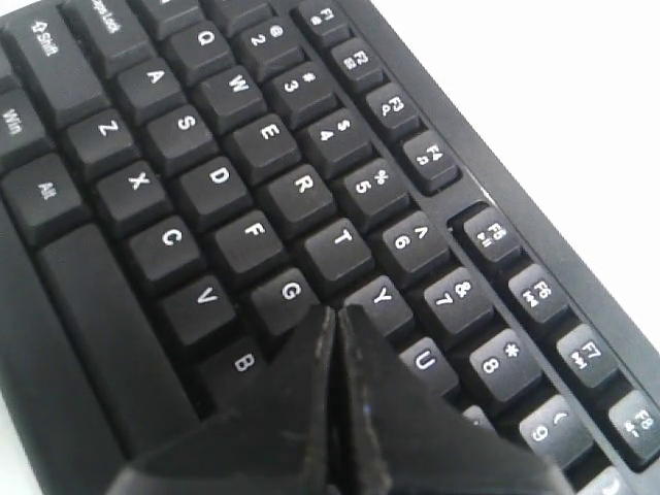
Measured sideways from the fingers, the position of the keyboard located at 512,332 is 45 millimeters to the right.
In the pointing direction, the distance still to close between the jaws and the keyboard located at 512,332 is 10 millimeters.
